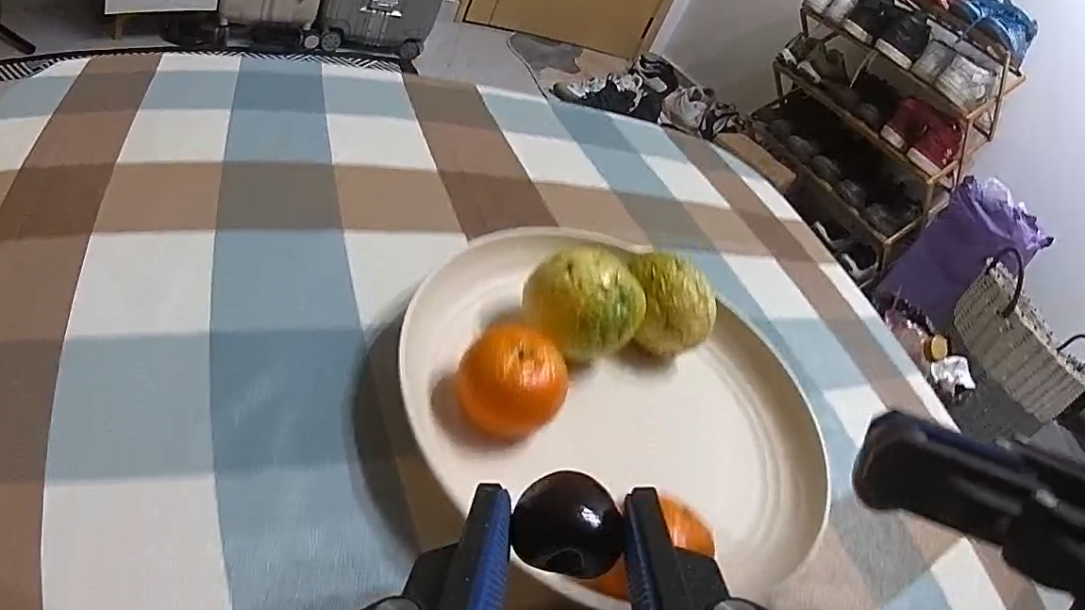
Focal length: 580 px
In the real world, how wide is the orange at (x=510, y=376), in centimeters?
4.5 centimeters
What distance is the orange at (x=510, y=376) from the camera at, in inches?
9.2 inches
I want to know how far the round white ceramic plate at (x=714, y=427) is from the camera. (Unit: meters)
0.313 meters
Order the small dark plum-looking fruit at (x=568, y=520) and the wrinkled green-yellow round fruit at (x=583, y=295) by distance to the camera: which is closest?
the small dark plum-looking fruit
